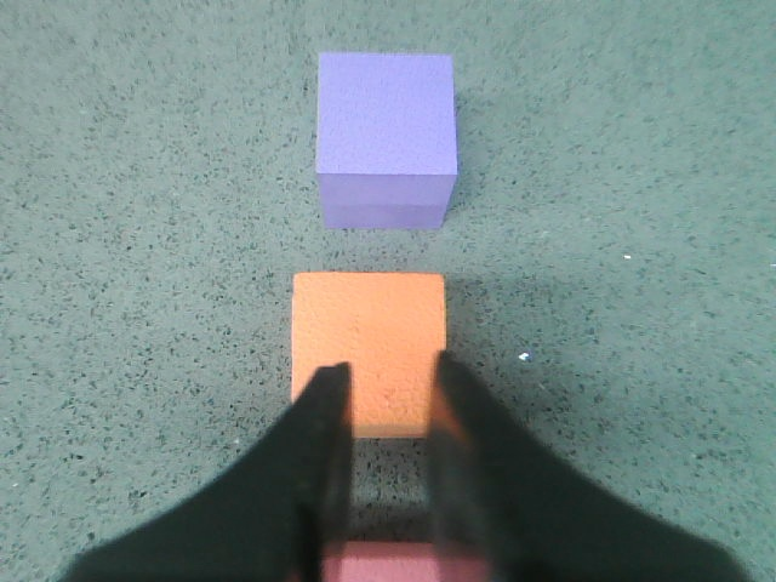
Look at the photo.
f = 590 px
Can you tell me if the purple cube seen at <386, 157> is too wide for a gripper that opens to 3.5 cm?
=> yep
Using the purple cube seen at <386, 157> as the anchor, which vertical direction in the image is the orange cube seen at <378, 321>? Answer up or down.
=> down
